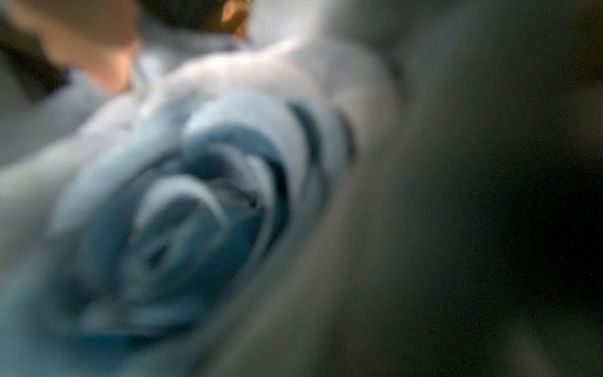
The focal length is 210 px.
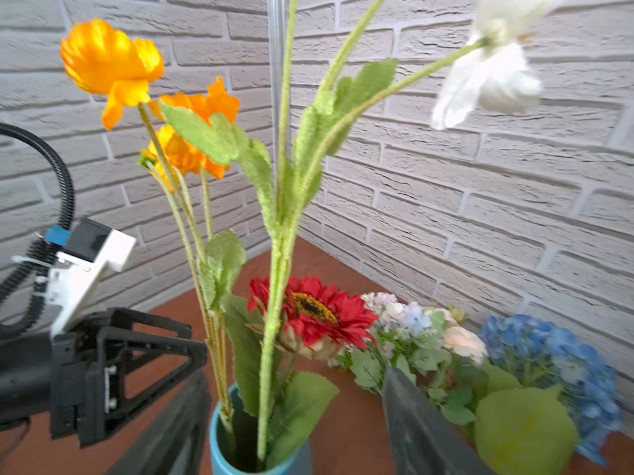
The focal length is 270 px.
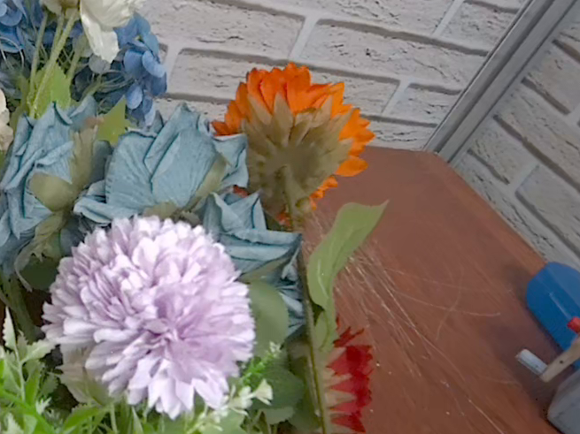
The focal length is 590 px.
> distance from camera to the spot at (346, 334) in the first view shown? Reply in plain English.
Roughly 5.9 centimetres from the viewpoint.
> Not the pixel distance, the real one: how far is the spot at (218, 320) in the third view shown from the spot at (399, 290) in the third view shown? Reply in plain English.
Approximately 41.7 centimetres.
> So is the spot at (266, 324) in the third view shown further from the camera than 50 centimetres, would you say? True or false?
False.
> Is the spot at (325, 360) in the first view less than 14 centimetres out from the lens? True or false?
True.
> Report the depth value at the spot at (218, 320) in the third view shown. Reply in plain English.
Maybe 16.7 centimetres.
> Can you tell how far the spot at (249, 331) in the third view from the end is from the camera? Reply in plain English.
It's 7.0 centimetres away.
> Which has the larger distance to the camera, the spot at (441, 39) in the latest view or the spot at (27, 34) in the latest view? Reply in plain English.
The more distant is the spot at (441, 39) in the latest view.
